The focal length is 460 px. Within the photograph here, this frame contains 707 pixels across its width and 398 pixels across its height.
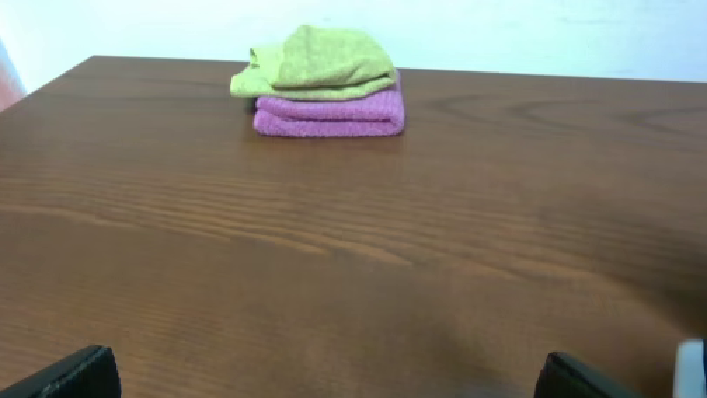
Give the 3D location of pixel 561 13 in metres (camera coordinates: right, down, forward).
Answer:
(0.242, -0.217, 0.551)

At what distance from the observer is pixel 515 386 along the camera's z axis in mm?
251

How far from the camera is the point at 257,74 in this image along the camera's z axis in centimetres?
47.5

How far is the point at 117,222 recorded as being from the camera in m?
0.362

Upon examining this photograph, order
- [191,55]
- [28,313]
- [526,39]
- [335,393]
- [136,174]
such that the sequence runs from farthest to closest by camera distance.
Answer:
[191,55], [526,39], [136,174], [28,313], [335,393]

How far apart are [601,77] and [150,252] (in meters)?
0.530

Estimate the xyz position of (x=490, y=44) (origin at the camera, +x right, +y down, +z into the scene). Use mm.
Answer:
(169, -193, 584)

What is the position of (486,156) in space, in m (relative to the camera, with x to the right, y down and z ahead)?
(0.121, -0.039, 0.429)

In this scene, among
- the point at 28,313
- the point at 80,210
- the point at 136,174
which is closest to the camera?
the point at 28,313

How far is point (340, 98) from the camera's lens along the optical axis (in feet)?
1.481

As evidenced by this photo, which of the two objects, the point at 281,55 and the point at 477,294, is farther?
the point at 281,55

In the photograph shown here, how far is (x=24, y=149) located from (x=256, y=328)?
36.3 cm

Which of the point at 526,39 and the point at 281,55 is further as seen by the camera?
the point at 526,39

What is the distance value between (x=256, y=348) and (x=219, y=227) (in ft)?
0.391

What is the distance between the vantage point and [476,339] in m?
0.274

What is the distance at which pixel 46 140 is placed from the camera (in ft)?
1.540

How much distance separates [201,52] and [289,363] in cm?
53.3

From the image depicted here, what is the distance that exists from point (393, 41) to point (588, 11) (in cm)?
22.6

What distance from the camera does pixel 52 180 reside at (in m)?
0.412

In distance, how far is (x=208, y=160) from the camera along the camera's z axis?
1.423 ft

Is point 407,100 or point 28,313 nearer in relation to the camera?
point 28,313

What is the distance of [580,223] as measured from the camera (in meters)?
0.355

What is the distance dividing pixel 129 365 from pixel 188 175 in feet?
0.644
